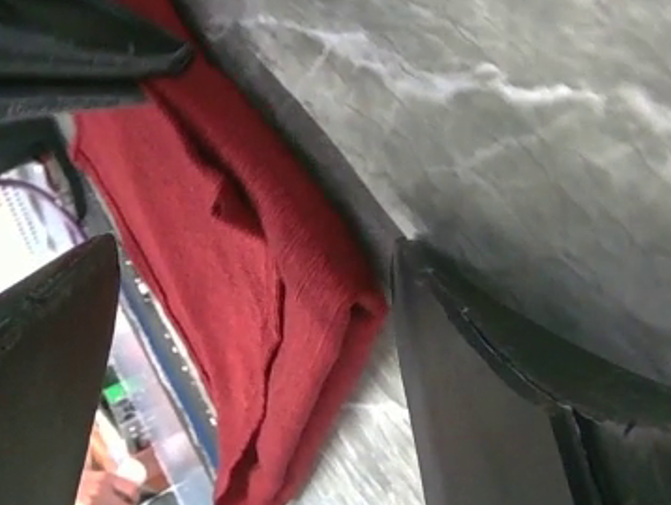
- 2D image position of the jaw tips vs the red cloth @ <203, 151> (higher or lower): lower
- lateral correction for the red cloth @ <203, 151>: left
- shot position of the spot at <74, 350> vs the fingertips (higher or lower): lower
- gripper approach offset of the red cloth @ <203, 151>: 41 millimeters
